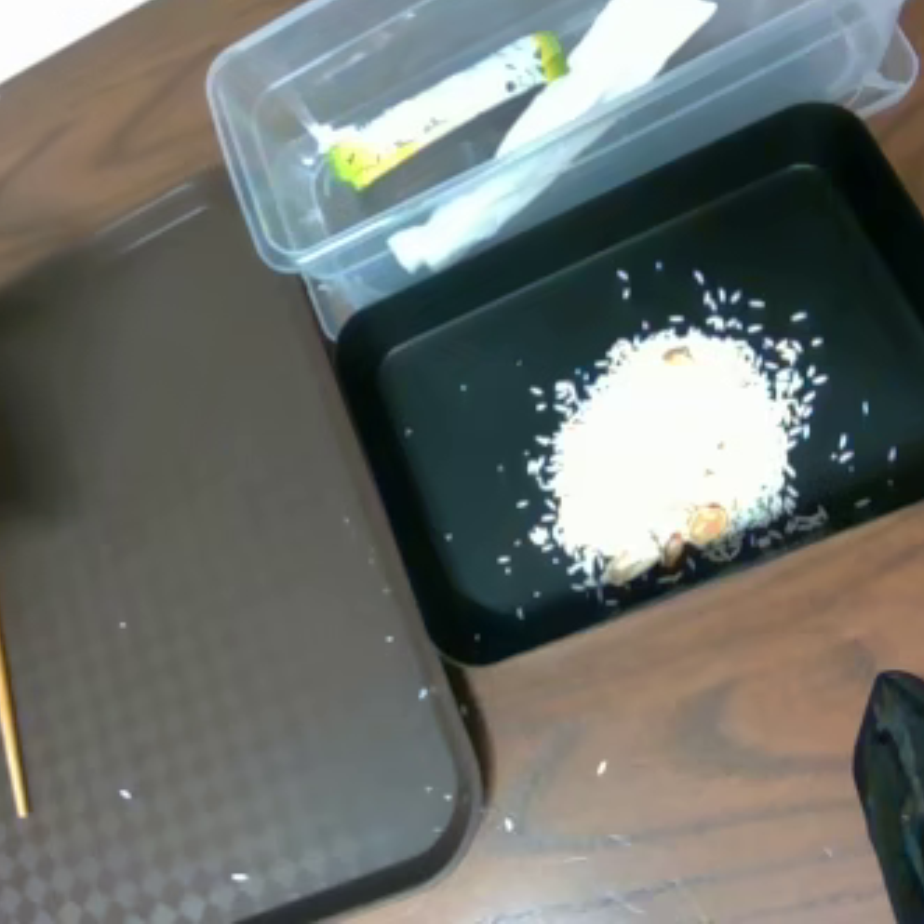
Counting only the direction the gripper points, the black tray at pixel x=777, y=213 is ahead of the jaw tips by 14.8in.
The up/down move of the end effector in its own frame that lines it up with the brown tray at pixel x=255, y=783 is 11.3in down.
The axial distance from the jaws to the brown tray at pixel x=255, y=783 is 10.5in.
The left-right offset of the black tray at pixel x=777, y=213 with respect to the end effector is 7.2in to the right.
